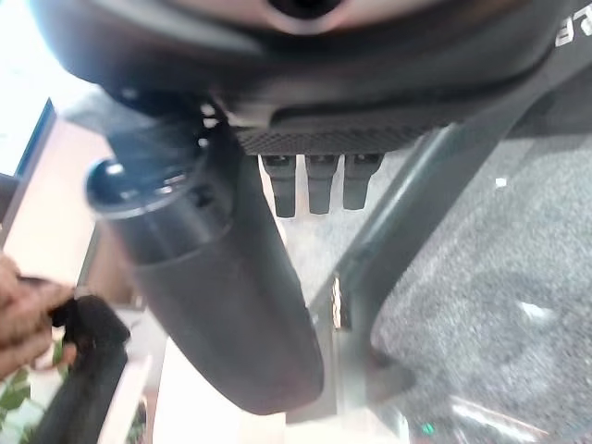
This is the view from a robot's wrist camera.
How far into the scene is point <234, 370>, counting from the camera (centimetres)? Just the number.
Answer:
9.7
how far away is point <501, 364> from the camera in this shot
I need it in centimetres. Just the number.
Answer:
45.0
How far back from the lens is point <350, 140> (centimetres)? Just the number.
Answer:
7.0
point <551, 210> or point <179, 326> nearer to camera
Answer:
point <179, 326>
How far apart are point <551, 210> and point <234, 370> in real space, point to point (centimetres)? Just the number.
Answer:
58.9
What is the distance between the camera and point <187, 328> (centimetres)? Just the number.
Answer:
8.0
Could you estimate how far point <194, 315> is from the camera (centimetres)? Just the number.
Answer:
7.7
